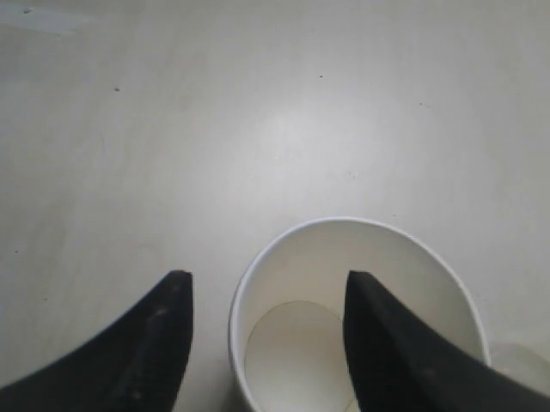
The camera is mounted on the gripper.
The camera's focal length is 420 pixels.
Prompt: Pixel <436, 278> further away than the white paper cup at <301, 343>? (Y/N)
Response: N

